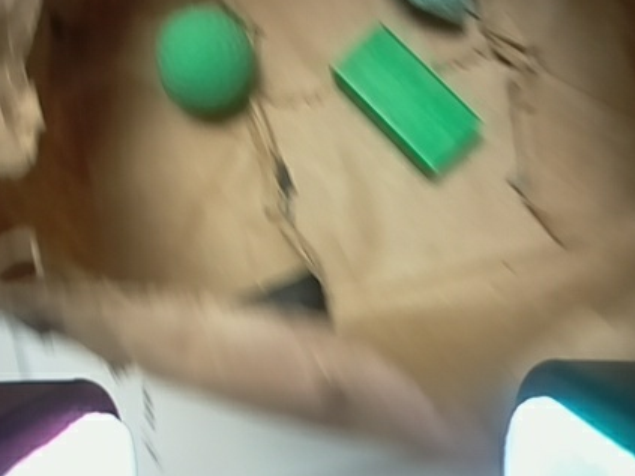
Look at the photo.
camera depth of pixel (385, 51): 207mm
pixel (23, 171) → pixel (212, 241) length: 97mm
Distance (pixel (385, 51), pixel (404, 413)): 159mm
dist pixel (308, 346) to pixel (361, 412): 16mm
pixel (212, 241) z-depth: 220mm
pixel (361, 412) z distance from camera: 98mm
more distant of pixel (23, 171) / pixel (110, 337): Pixel (23, 171)
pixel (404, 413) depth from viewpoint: 95mm
